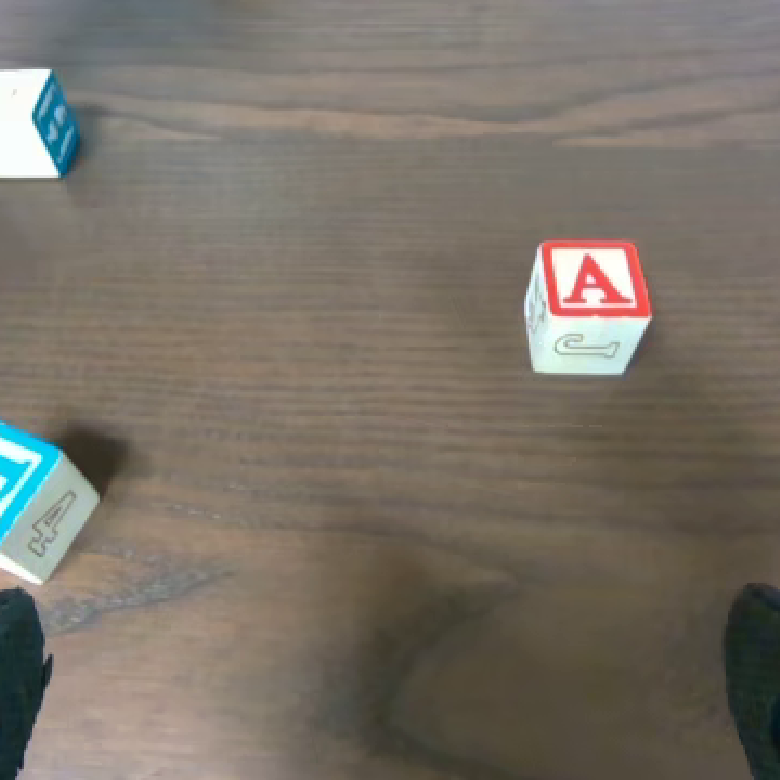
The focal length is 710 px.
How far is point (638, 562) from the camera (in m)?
0.19
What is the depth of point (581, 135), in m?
0.28
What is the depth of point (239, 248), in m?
0.26
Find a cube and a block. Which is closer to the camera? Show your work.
Cube: at (588, 313), depth ≈ 20.2 cm
Block: at (5, 499), depth ≈ 17.4 cm
Comparison: 17.4 < 20.2
Closer: block
